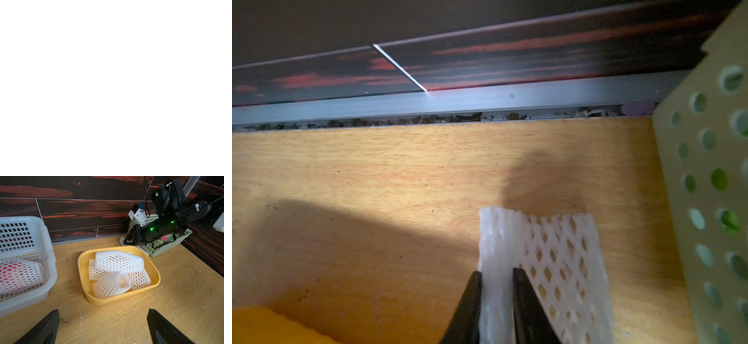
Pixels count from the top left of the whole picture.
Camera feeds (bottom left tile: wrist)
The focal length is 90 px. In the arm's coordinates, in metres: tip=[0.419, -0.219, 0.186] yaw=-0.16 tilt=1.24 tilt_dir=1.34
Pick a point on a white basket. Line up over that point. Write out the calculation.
White basket: pixel (51, 263)
Where the gripper would land: (88, 339)
Offset right in the picture ~ -0.099 m
Offset up in the picture ~ 0.110 m
Picture right, in the arm's axes = (cos(yaw), sin(yaw)) = (cos(-0.16), sin(-0.16)) = (0.987, -0.159)
Picture up, in the arm's axes = (-sin(yaw), cos(yaw)) = (0.159, 0.987)
Move = offset right * picture right + offset up * picture up = -0.099 * (0.987, -0.159) + 0.110 * (0.159, 0.987) = (-0.080, 0.124) m
New position = tip + move = (0.419, -0.219) + (-0.080, 0.124) = (0.339, -0.095) m
Distance to move = sqrt((-0.080)**2 + 0.124**2) = 0.148 m
Lined up to begin with (within 0.02 m)? 0.148 >= 0.02, so no
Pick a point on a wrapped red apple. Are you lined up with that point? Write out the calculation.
Wrapped red apple: pixel (6, 275)
Where the gripper would land: (88, 339)
Offset right in the picture ~ -0.191 m
Offset up in the picture ~ 0.093 m
Picture right, in the arm's axes = (cos(yaw), sin(yaw)) = (cos(-0.16), sin(-0.16)) = (0.987, -0.159)
Picture up, in the arm's axes = (-sin(yaw), cos(yaw)) = (0.159, 0.987)
Move = offset right * picture right + offset up * picture up = -0.191 * (0.987, -0.159) + 0.093 * (0.159, 0.987) = (-0.174, 0.122) m
New position = tip + move = (0.419, -0.219) + (-0.174, 0.122) = (0.245, -0.097) m
Distance to move = sqrt((-0.174)**2 + 0.122**2) = 0.213 m
Lined up (within 0.02 m)? 0.213 >= 0.02, so no
